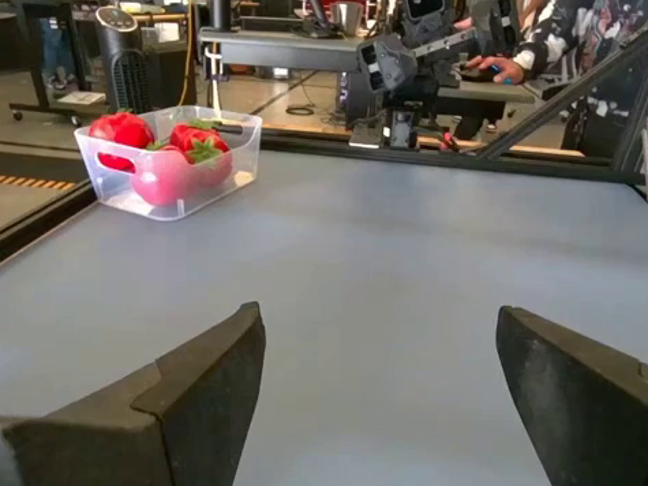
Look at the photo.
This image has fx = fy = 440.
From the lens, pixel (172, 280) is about 39 centimetres away.
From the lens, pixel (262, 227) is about 49 centimetres away.
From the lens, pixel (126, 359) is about 31 centimetres away.
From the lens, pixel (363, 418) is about 27 centimetres away.
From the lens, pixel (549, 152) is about 74 centimetres away.
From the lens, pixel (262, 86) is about 420 centimetres away.
